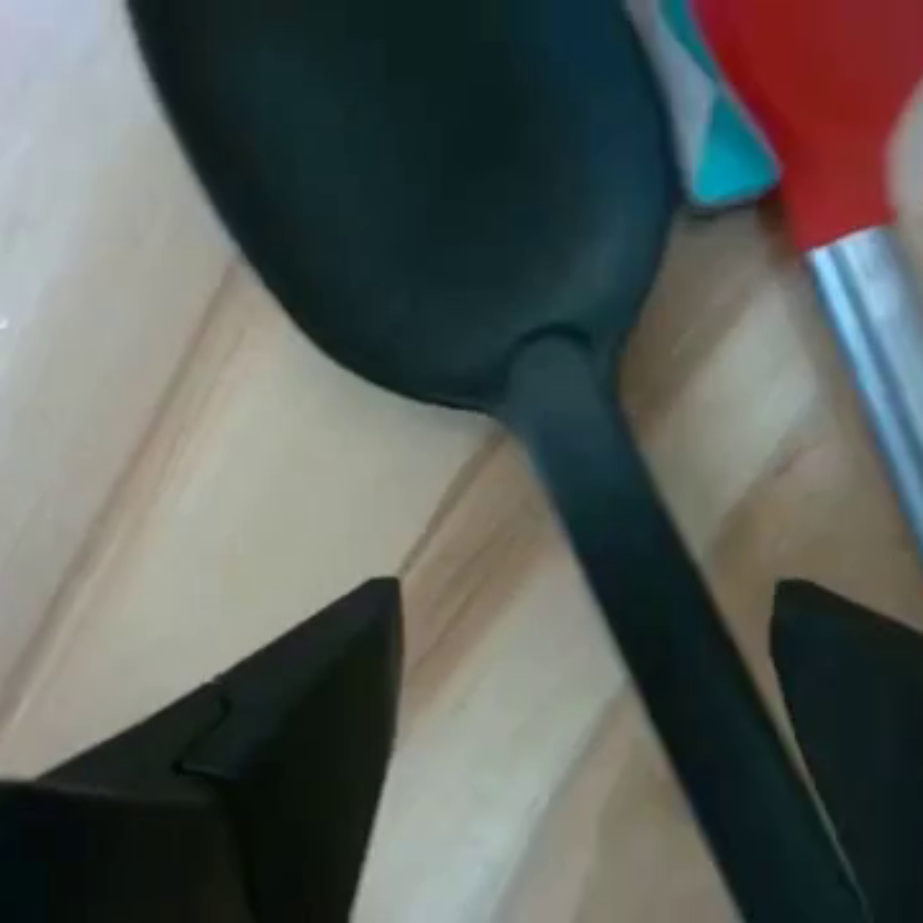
Operator: left or right to line up w/ the black ladle at (x=406, y=178)?
Robot: left
Operator: Is the black ladle at (x=406, y=178) still farther away than 9.2 cm along the line the tool tip is pointing? Reply YES or NO.
Robot: NO
Operator: vertical distance from gripper axis to the black ladle at (x=406, y=178) (gripper frame) in centimeters? Roughly is fine.
Robot: up: 5
